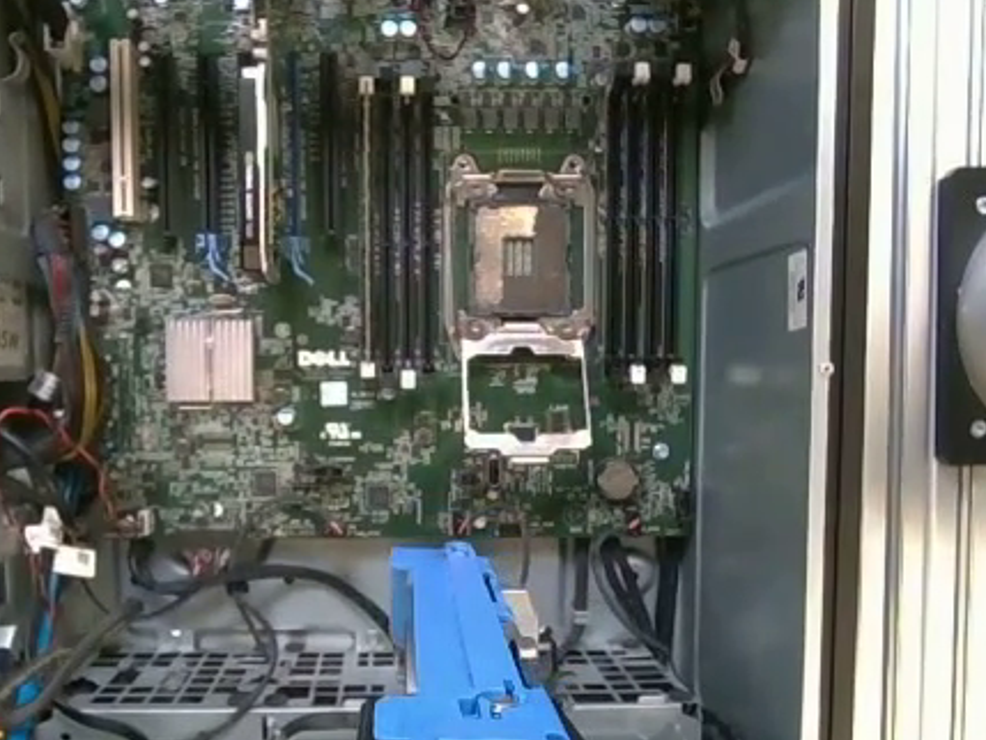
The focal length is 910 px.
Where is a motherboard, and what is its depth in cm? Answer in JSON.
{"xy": [380, 198], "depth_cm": 46.1}
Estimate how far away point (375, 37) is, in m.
0.457
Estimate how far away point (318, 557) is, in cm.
48.9
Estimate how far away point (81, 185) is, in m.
0.457
